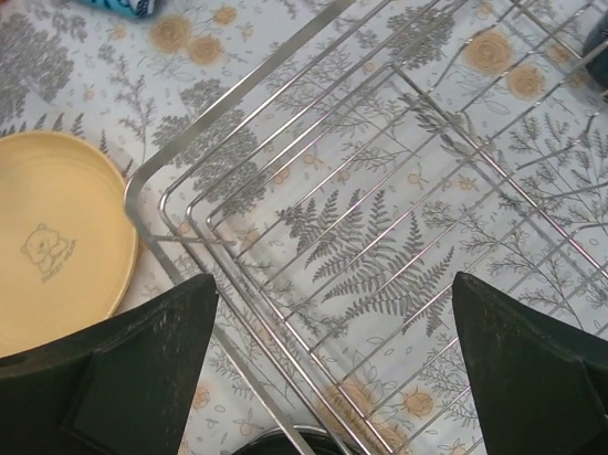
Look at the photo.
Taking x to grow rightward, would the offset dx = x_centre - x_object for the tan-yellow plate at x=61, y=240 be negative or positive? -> positive
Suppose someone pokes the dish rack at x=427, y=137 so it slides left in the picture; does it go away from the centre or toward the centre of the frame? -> toward the centre
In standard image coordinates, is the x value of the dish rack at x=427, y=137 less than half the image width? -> no
